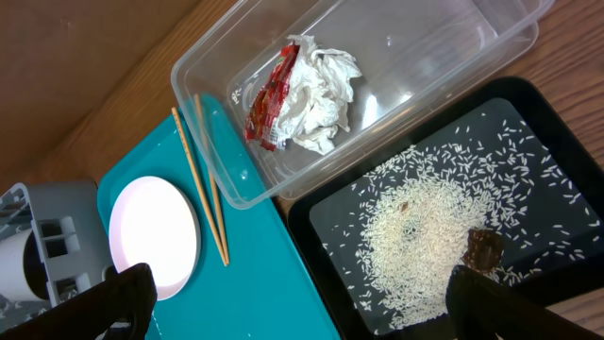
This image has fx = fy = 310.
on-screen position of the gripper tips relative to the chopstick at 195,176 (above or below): below
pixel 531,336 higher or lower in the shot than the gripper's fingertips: lower
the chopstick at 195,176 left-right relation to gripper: left
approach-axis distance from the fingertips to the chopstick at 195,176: 12.6 inches
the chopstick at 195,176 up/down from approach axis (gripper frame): down: 4.7 inches
